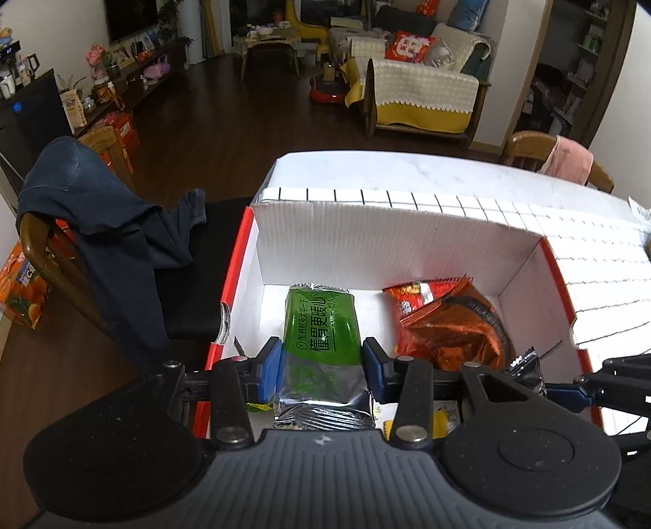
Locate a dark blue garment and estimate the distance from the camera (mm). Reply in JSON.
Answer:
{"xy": [100, 203], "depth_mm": 493}

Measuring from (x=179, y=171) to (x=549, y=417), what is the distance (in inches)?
76.61

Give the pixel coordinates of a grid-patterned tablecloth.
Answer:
[591,264]

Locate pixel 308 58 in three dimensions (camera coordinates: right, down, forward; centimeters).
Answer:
(-20.7, -259.4, 322.5)

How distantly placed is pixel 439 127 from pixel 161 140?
196.4 cm

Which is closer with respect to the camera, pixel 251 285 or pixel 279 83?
pixel 251 285

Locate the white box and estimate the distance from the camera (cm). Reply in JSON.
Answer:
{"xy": [387, 244], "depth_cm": 27.1}

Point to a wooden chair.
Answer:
(43, 252)

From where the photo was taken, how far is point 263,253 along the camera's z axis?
0.921 ft

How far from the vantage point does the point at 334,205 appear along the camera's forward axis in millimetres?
243

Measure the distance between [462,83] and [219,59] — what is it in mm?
3398

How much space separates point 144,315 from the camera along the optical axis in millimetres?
567

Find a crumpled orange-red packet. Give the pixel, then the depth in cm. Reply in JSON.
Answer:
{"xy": [448, 322], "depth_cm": 20.3}

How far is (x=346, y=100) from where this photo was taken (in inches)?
69.63

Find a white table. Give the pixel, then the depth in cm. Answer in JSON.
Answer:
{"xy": [407, 170], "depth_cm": 47.0}

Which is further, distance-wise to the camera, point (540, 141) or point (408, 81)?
point (408, 81)

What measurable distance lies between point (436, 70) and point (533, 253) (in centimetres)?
179.7

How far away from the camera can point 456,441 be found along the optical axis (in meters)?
0.05

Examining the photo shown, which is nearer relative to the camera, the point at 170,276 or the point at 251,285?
the point at 251,285

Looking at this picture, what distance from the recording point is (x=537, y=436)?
0.160 ft

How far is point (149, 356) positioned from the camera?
59.5 cm

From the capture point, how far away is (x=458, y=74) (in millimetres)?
1517

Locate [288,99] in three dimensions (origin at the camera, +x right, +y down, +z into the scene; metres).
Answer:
(-0.308, -1.405, 2.328)
